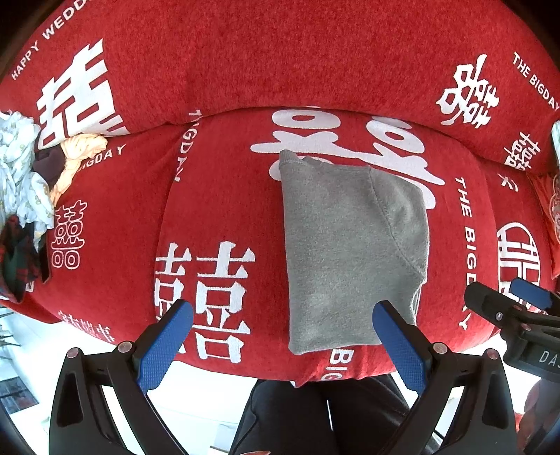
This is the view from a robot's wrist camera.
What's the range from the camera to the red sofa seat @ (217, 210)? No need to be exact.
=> Estimated at 35 centimeters.
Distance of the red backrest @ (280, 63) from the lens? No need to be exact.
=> Around 27 centimeters.
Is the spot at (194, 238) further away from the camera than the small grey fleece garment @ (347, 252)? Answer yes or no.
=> yes
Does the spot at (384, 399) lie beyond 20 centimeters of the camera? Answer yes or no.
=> yes
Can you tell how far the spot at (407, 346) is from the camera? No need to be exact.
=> Somewhere near 7 centimeters.
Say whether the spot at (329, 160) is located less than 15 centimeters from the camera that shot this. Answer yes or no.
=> no
